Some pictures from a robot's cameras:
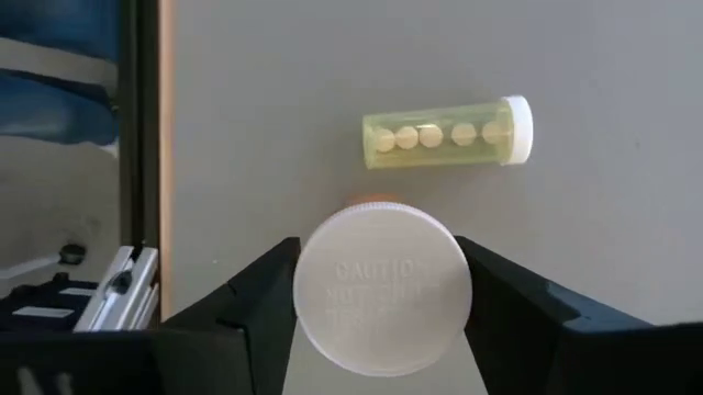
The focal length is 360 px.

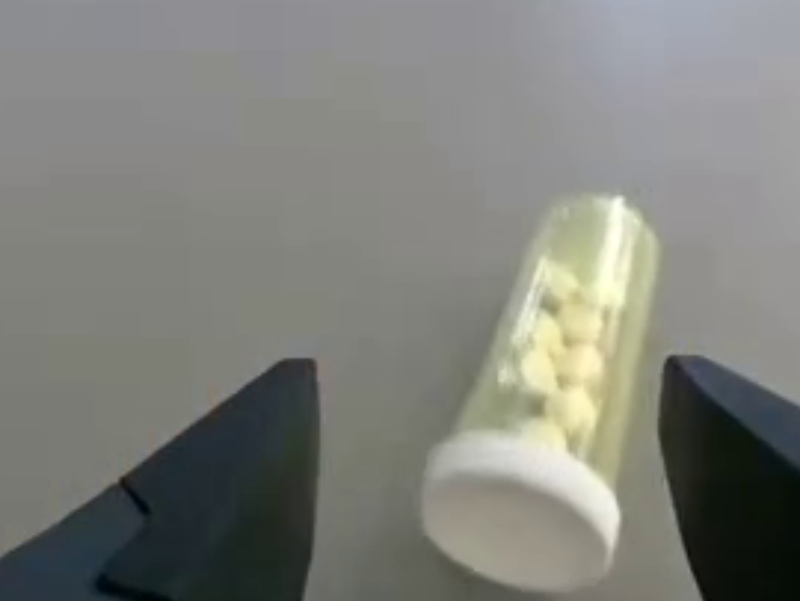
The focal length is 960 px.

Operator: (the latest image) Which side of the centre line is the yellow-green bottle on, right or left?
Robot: right
